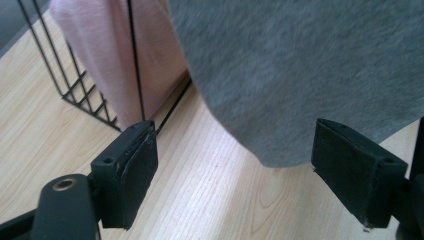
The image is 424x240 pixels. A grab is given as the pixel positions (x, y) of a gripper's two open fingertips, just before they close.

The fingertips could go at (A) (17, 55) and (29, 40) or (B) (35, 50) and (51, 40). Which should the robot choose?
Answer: B

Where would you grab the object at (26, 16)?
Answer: [[34, 45], [49, 37]]

